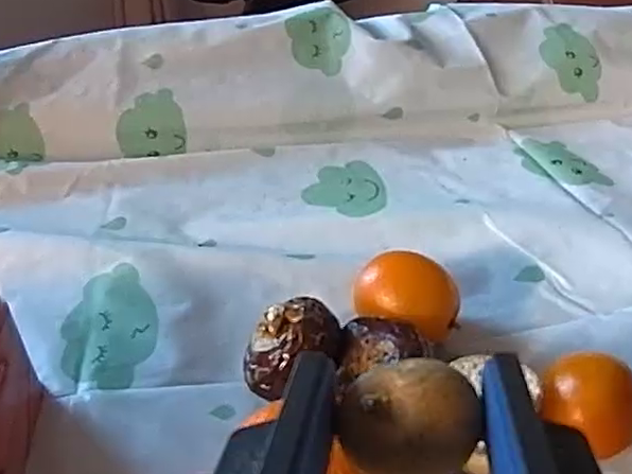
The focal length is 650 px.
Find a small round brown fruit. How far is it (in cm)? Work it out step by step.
Position in the image: (410, 419)
Opposite edges: (360, 470), (457, 372)
Size in pixels = sqrt((457 - 360)^2 + (470 - 372)^2) = 138 px
True size: about 2.5 cm
Distance from the camera = focal length * true size / size in pixels = 650 * 2.5 / 138 = 11.8 cm
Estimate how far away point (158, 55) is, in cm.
38.7
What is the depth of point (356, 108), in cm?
39.6
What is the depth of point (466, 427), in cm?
11.0
